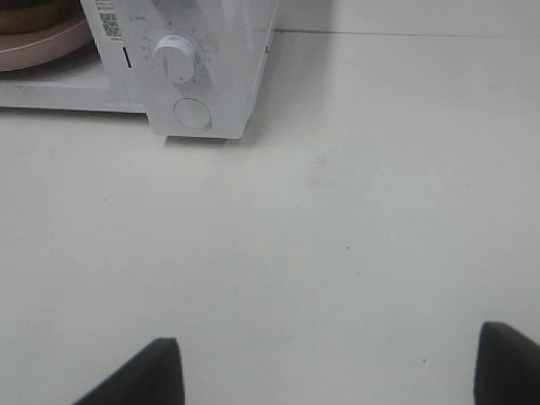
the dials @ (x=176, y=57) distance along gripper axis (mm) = 359
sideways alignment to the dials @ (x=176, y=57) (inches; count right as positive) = -4.4
